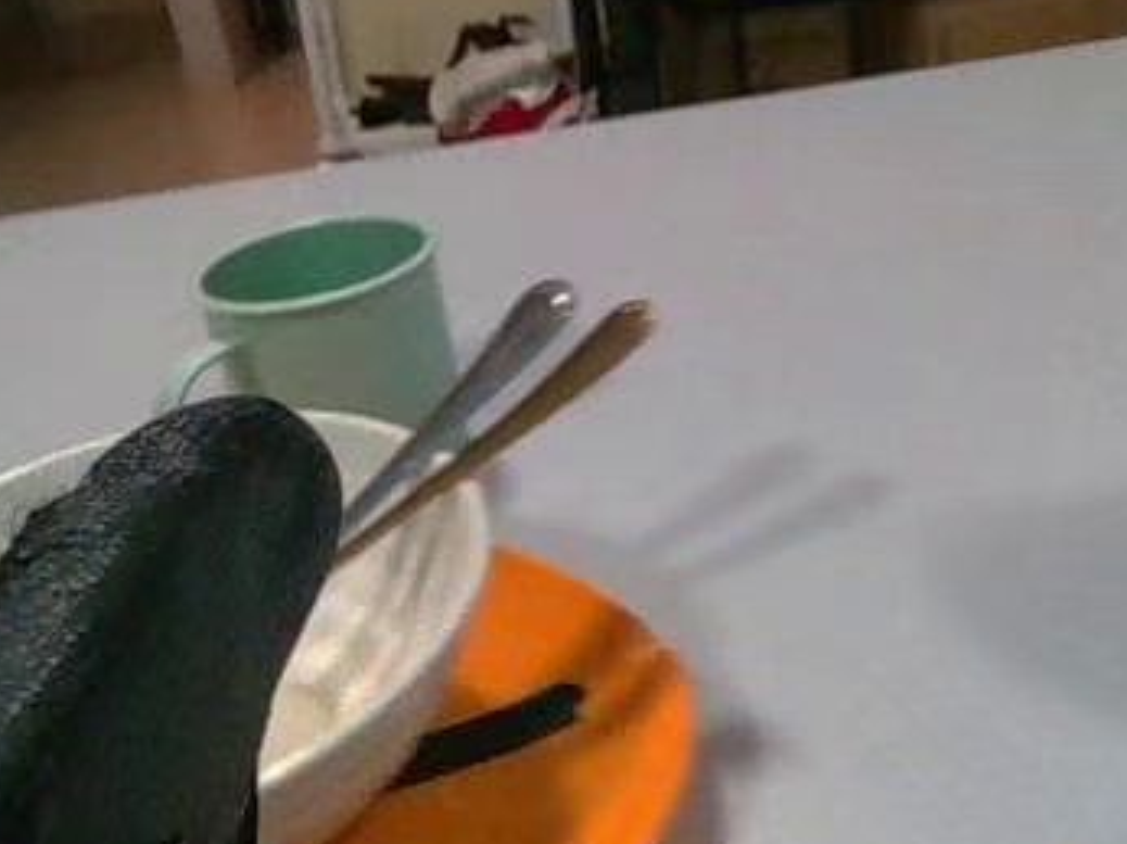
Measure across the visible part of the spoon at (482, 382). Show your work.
Physical size ≈ 7.5 cm
Edge pixels: (367, 520), (566, 283)
Size in pixels = sqrt((566 - 367)^2 + (520 - 283)^2) = 309 px
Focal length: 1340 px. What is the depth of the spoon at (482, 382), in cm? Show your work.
Depth = focal length * physical size / size in pixels = 1340 * 7.5 / 309 = 32.5 cm
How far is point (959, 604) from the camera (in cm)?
35.3
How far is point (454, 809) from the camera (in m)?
0.304
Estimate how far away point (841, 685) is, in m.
0.332
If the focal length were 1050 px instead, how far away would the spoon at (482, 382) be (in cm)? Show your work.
Depth = focal length * physical size / size in pixels = 1050 * 7.5 / 309 = 25.5 cm
